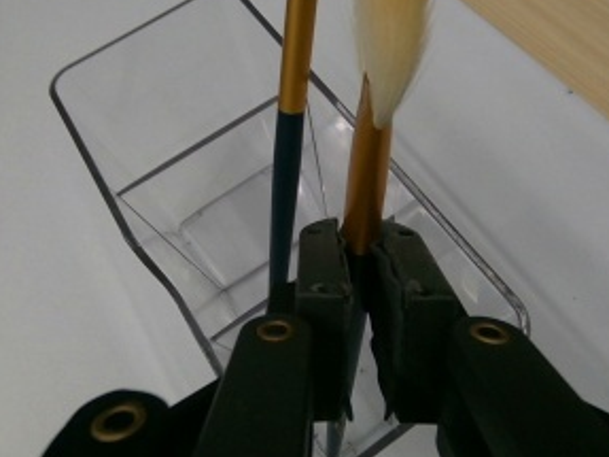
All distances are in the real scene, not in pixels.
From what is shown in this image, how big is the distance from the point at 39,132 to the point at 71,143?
0.94 inches

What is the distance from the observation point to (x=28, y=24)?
298 millimetres

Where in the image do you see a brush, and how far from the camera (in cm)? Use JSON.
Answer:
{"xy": [368, 177], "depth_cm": 9.3}

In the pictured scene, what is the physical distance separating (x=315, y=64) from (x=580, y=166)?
0.143 m

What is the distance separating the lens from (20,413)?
199 mm

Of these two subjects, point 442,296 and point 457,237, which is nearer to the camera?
point 442,296

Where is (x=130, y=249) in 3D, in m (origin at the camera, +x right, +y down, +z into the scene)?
(-0.084, 0.010, 0.223)

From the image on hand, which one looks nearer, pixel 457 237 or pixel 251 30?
pixel 457 237

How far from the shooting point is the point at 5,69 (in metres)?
0.285

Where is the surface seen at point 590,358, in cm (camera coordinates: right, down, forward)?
(11.2, 5.1, 17.8)

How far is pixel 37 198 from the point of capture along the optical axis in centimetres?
24.3

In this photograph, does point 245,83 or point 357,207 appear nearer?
point 357,207

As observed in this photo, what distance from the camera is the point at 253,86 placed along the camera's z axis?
25.2 cm

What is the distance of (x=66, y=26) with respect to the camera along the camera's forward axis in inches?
11.52

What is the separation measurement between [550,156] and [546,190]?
0.019 meters

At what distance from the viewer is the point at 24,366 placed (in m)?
0.207

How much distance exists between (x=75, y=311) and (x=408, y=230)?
0.175 metres

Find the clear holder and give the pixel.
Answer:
(179, 196)

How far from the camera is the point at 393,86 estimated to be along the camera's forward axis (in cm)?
8.6
